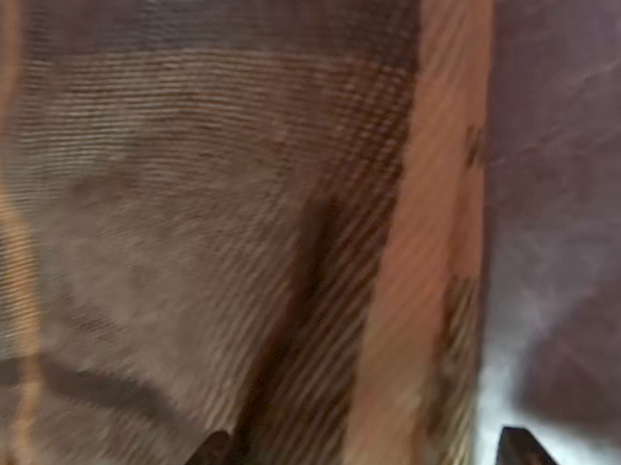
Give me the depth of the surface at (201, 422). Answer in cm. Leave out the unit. 11.4
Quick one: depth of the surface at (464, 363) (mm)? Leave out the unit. 97
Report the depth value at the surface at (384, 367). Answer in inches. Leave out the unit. 3.7
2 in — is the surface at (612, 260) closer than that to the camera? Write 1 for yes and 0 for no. 0
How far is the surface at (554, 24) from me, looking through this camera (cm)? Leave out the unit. 8.2
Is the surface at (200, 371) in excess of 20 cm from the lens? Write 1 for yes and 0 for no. 0
